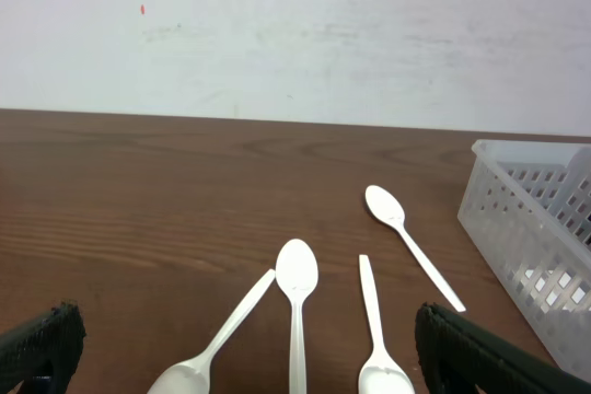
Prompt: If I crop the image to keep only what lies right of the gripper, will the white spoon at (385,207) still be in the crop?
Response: yes

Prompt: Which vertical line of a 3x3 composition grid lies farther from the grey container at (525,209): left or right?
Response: left

